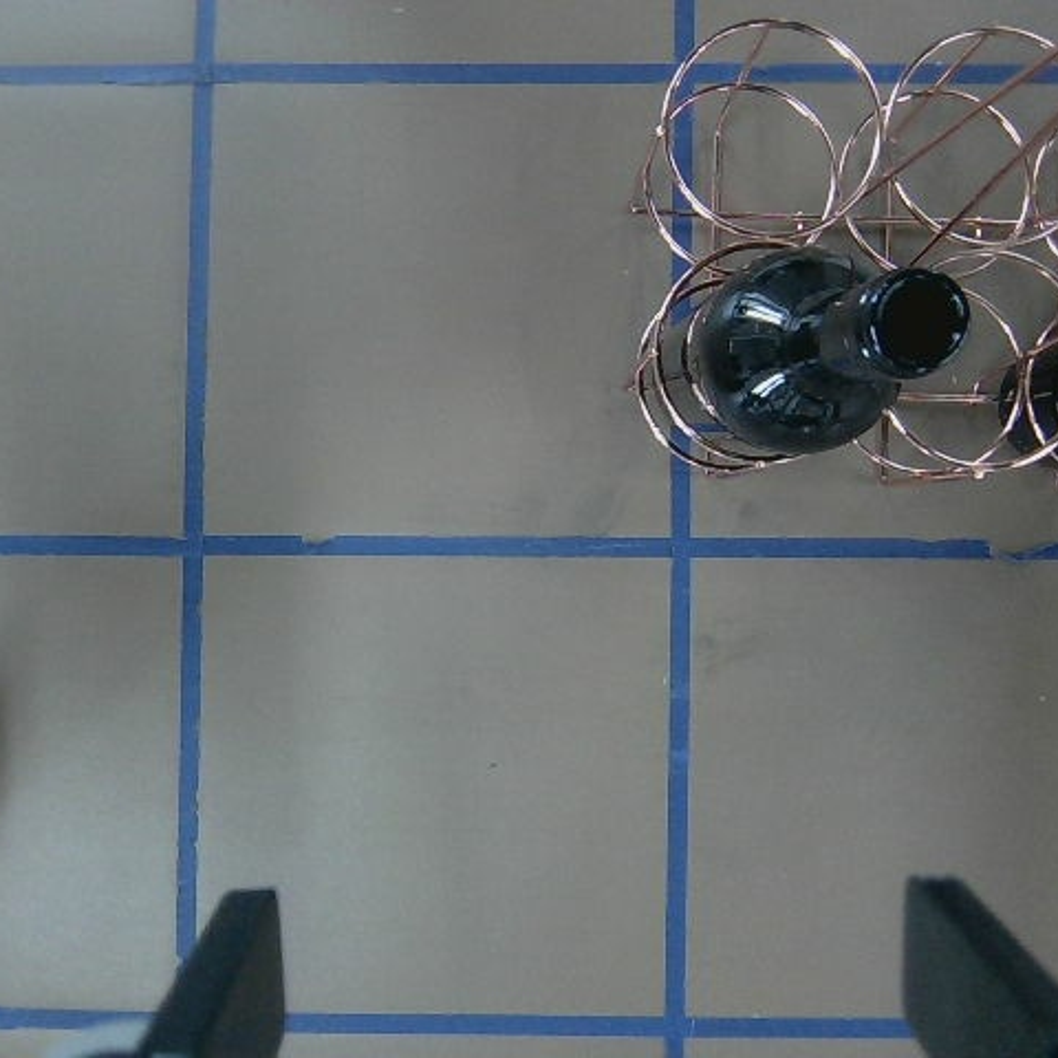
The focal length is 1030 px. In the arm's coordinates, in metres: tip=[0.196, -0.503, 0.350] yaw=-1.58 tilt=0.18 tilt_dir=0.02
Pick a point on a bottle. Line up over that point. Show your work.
Bottle: pixel (805, 342)
Where the gripper would land: (541, 695)
Error right in the picture ≈ 0.081 m
Error up in the picture ≈ 0.127 m
Picture right, in the arm's axes = (cos(yaw), sin(yaw)) = (cos(-1.58), sin(-1.58)) = (-0.009, -1.000)
Picture up, in the arm's axes = (-sin(yaw), cos(yaw)) = (1.000, -0.009)
Move = error right * picture right + error up * picture up = 0.081 * (-0.009, -1.000) + 0.127 * (1.000, -0.009) = (0.126, -0.082) m
Target = tip + move = (0.196, -0.503) + (0.126, -0.082) = (0.322, -0.585) m
Distance to move = sqrt(0.126^2 + (-0.082)^2) = 0.150 m
Lined up before moving (within 0.02 m)? 0.150 >= 0.02, so no
